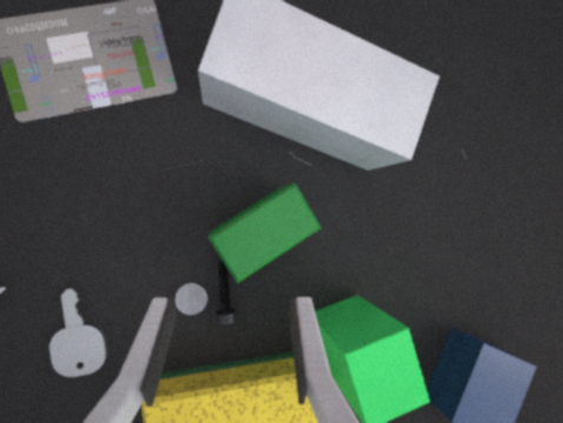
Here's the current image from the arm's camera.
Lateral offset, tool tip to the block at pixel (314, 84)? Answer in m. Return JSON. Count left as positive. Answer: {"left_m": -0.037}
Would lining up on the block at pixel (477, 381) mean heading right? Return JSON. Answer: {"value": true}
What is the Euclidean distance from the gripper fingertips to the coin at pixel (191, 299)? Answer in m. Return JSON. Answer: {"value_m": 0.065}
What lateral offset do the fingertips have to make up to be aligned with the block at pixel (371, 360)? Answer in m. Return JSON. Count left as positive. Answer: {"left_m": -0.062}
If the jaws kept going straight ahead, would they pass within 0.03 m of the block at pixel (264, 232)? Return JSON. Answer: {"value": true}
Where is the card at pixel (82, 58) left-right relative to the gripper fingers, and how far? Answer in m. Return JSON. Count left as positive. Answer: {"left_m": 0.086}
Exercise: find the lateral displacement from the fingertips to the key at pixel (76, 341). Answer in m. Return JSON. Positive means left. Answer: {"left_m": 0.090}
